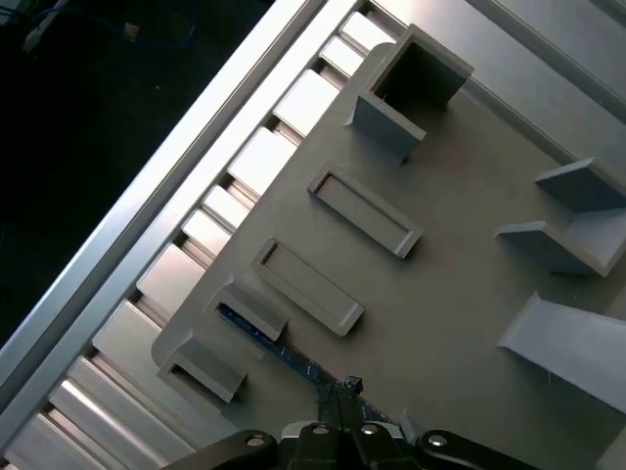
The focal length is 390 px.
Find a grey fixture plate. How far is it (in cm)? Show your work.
Location: (440, 305)
Edge pixels: (266, 192), (606, 447)
Span in the image = √((606 - 266)² + (447 - 192)²) = 425 px
Real span ≈ 21.7 cm
Distance = focal length × real span / span in the image = 390 × 21.7 / 425 = 19.9 cm
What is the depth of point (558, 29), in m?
0.201
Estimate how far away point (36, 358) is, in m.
0.211
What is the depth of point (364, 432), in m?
0.112
